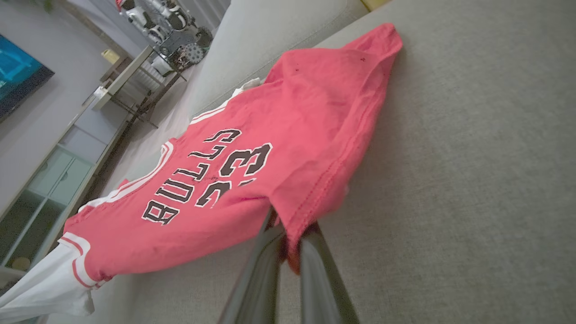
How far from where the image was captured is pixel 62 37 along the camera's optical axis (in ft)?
7.682

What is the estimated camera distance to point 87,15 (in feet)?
8.369

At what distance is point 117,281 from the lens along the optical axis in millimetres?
312

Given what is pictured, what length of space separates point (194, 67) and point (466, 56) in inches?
112.54

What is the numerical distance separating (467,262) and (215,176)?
23.0cm

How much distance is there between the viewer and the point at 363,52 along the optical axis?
23.7cm

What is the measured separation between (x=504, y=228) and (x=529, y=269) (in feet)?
0.075

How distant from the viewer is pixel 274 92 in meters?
0.305

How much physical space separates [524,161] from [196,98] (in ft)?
2.324

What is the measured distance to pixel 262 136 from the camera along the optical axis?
10.15 inches

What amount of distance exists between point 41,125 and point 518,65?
10.196ft

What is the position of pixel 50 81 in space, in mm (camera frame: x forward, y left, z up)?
(2127, 2431, 1016)

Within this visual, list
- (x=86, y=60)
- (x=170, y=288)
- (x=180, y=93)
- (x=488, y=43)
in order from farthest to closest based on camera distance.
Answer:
(x=86, y=60) → (x=180, y=93) → (x=170, y=288) → (x=488, y=43)

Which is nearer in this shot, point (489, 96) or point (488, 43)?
point (489, 96)

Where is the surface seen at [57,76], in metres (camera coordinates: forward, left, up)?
(2.192, 2.426, 1.095)

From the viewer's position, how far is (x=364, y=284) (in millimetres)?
147

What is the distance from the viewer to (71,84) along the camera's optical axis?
2.296 m

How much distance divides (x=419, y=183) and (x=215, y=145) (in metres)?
0.251

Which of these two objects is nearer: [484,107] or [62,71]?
[484,107]

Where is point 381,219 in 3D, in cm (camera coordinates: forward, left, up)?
(15.9, -6.6, -2.8)

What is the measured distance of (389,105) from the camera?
7.89 inches

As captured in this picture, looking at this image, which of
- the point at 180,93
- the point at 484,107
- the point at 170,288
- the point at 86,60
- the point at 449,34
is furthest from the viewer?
the point at 86,60

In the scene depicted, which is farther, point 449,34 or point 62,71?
point 62,71
